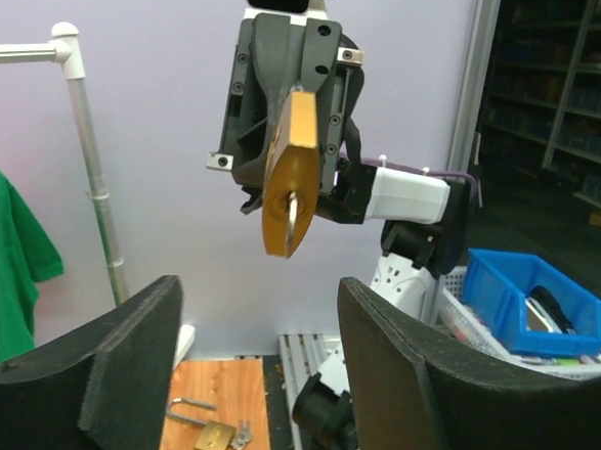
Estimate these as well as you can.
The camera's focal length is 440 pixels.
[request] From the camera, how far is the point at (580, 257)? Measure in cm. Use a full sentence.
[reply] Relative to the camera, the point at (580, 257) sits at a depth of 342.5 centimeters.
[request] Quick check: how far is the point at (580, 257) from the point at (361, 328)? Measure in cm. Use a full sentence.
[reply] Between the point at (580, 257) and the point at (361, 328), the distance is 388.6 centimeters.
[request] Between the point at (146, 445) and the point at (561, 72), which is further from where the shot was taken? Use a full sentence.
[reply] Between the point at (561, 72) and the point at (146, 445), the more distant from the lens is the point at (561, 72).
[request] Next, the distance between the point at (339, 71) and the point at (539, 356). Measure in cm. Use a full sentence.
[reply] As the crow flies, the point at (339, 71) to the point at (539, 356) is 71.7 centimeters.
[request] How far off is the point at (339, 71) from whoever took this picture? Measure in cm. Use a full sentence.
[reply] The z-distance from the camera to the point at (339, 71) is 28.1 centimeters.
[request] Camera-wise, the point at (539, 356) or the point at (361, 328), which is closer? Use a full sentence.
[reply] Depth-wise, of the point at (539, 356) and the point at (361, 328), the nearer is the point at (361, 328).
[request] What distance is the point at (466, 1) from the camera at? Measure in cm. Use a full sentence.
[reply] Seen from the camera, the point at (466, 1) lies at a depth of 70.3 centimeters.
